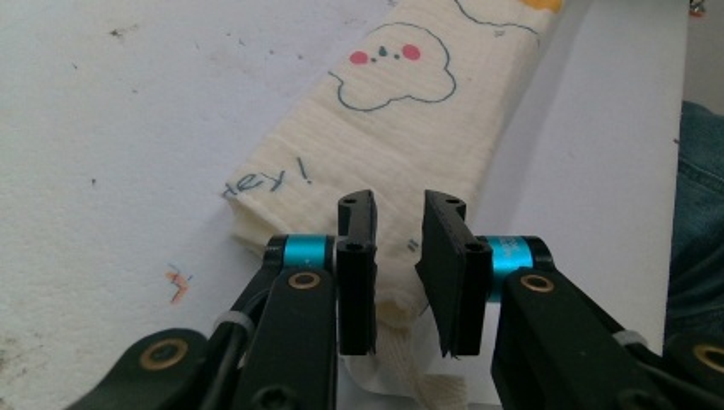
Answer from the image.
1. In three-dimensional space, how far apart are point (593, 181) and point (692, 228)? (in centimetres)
~17.4 centimetres
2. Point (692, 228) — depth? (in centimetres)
~26.5 centimetres
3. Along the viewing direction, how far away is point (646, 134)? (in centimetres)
~18.2 centimetres
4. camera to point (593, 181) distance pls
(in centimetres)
~16.1 centimetres
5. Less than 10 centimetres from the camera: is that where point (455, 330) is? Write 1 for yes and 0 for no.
1
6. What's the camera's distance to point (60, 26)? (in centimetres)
~17.7 centimetres
